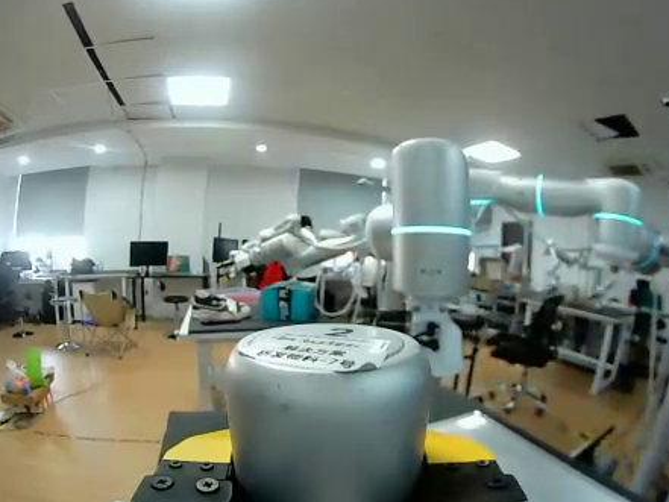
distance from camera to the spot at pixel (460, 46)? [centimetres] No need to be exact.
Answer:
About 187 cm
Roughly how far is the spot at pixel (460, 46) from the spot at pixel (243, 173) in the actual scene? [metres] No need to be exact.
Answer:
About 3.86 m
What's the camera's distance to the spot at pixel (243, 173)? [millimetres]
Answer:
About 4929 mm
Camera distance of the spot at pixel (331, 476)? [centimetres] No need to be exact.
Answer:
About 6 cm
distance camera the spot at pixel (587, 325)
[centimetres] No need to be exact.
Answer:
About 276 cm
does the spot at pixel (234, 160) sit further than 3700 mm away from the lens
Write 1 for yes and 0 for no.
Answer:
1
